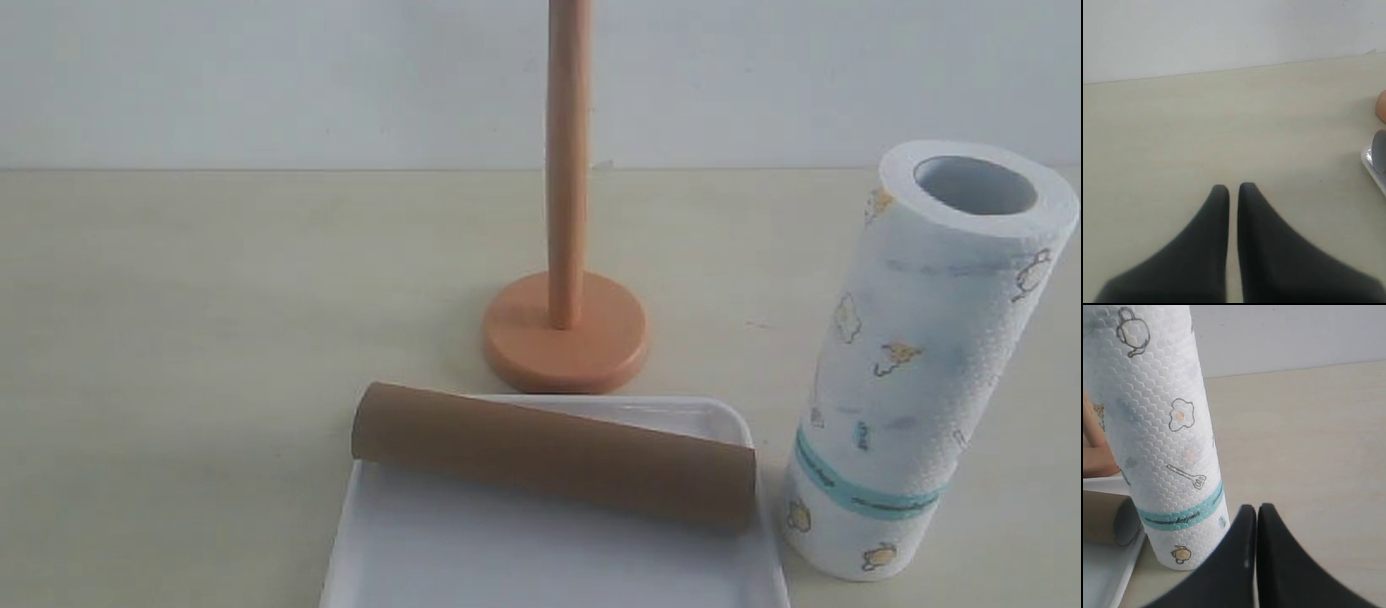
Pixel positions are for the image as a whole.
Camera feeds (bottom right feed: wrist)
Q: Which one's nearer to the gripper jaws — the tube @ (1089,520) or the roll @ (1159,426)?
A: The roll
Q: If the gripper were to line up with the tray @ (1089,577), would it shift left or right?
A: Left
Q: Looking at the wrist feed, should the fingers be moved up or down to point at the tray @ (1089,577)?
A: Down
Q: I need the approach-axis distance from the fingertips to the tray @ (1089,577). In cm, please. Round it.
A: 14 cm
